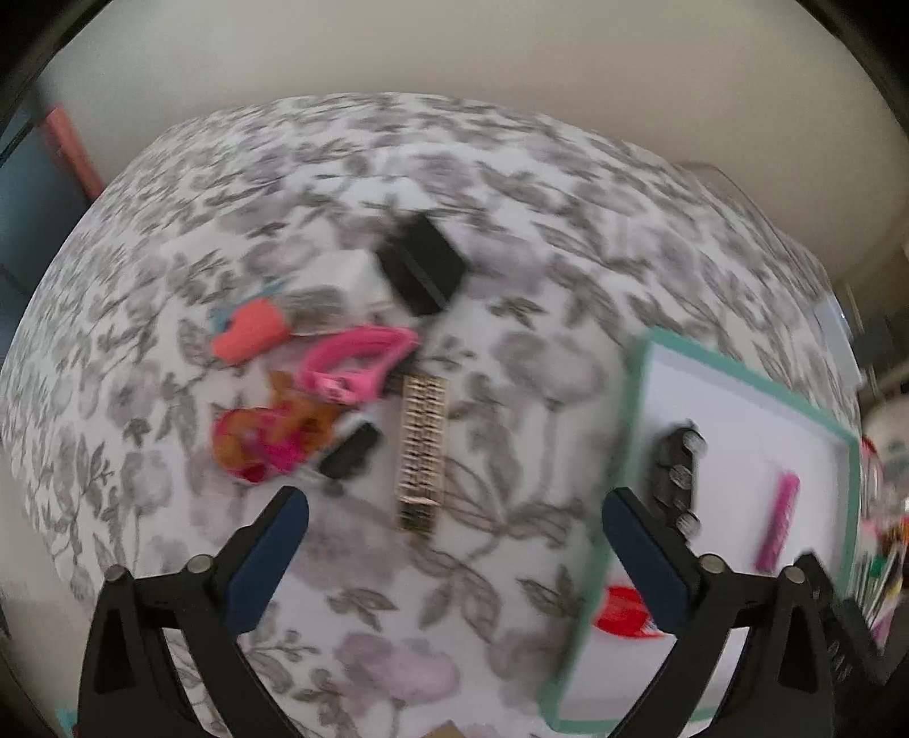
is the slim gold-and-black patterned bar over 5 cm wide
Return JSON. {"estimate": false}
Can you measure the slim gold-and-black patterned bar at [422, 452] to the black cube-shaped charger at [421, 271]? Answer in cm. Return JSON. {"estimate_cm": 9.5}
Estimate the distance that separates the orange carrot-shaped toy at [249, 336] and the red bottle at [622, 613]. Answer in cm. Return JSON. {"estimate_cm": 26.3}
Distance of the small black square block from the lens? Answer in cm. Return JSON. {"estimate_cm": 17.1}
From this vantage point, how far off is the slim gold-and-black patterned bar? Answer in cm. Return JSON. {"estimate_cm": 17.2}
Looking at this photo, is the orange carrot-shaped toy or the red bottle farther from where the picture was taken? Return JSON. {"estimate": "orange carrot-shaped toy"}
